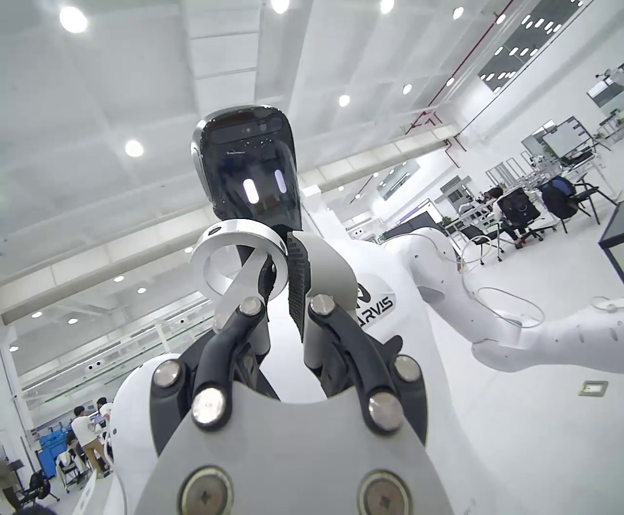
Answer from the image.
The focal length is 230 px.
### I need to know which is nearer the camera, pixel (288, 182) or pixel (56, 220). Tell me briefly.
Pixel (288, 182) is closer to the camera.

### Which is nearer to the camera, would you say: pixel (487, 106) or pixel (358, 346)? Tell me briefly.
Pixel (358, 346), by the look of it.

### Pixel (234, 36) — depth? Roughly is fine. Tell me briefly.
About 2.6 m.

### Distance of pixel (64, 407) from the lens? Roughly is fine. Tell me briefly.
Pixel (64, 407) sits about 4.6 m away.

### What's the distance to pixel (83, 268) from the camera position? Roughly is fine. Tell me briefly.
3.9 m from the camera.

